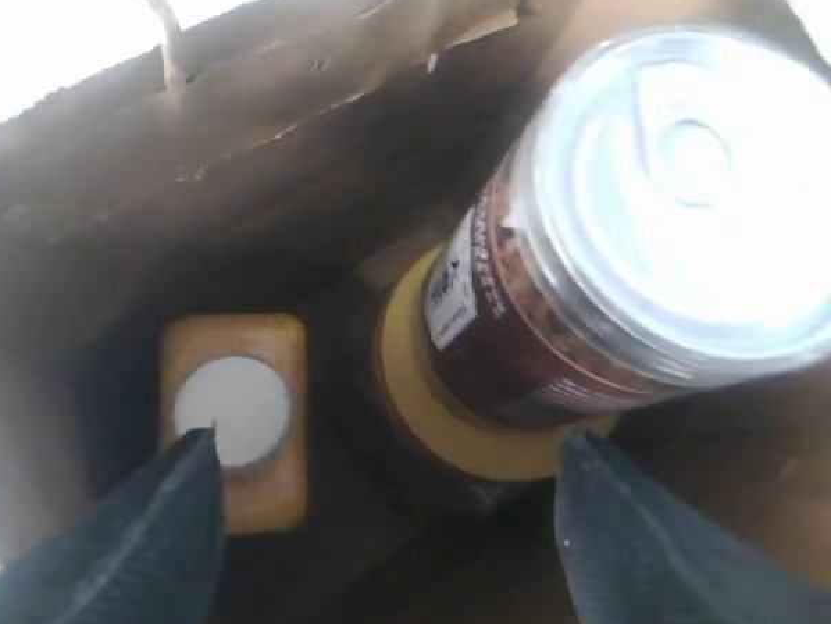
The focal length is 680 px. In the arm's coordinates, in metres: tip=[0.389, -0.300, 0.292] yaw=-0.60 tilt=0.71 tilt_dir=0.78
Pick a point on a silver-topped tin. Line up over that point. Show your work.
Silver-topped tin: pixel (678, 175)
Going straight down, the gripper lands at: (307, 514)
Error right in the image ≈ 0.053 m
Error up in the image ≈ 0.057 m
Image right, in the arm's axes = (cos(yaw), sin(yaw)) = (cos(-0.60), sin(-0.60)) = (0.825, -0.565)
Image up, in the arm's axes = (-sin(yaw), cos(yaw)) = (0.565, 0.825)
Move = error right × image right + error up × image up = 0.053 × (0.825, -0.565) + 0.057 × (0.565, 0.825) = (0.076, 0.017) m
Goal = tip + move = (0.389, -0.300) + (0.076, 0.017) = (0.465, -0.283) m
Length of the move = √(0.076² + 0.017²) = 0.078 m
Lined up to begin with (within 0.02 m)? 0.078 ≥ 0.02, so no
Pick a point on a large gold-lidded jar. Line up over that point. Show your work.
Large gold-lidded jar: pixel (414, 396)
Going straight down, the gripper lands at: (307, 514)
Error right in the image ≈ 0.026 m
Error up in the image ≈ 0.035 m
Image right, in the arm's axes = (cos(yaw), sin(yaw)) = (cos(-0.60), sin(-0.60)) = (0.825, -0.565)
Image up, in the arm's axes = (-sin(yaw), cos(yaw)) = (0.565, 0.825)
Move = error right × image right + error up × image up = 0.026 × (0.825, -0.565) + 0.035 × (0.565, 0.825) = (0.041, 0.014) m
Goal = tip + move = (0.389, -0.300) + (0.041, 0.014) = (0.430, -0.286) m
Length of the move = √(0.041² + 0.014²) = 0.043 m
Lined up to begin with (within 0.02 m)? 0.043 ≥ 0.02, so no
